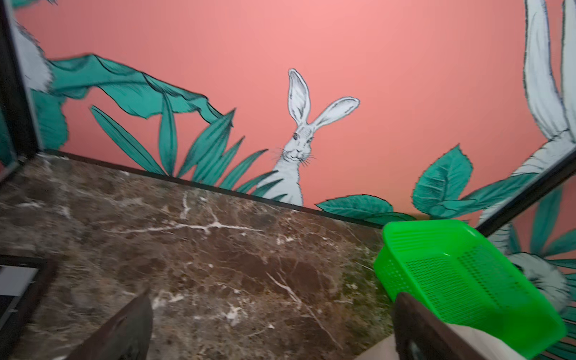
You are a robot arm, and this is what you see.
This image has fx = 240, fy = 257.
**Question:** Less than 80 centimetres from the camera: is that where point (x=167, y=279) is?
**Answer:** Yes

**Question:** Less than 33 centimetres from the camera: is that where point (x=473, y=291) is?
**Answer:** No

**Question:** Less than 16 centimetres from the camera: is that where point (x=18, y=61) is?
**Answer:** No

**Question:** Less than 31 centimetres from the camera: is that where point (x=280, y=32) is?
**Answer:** No

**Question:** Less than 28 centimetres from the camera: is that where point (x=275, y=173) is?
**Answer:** No

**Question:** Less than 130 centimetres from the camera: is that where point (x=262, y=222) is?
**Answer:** Yes

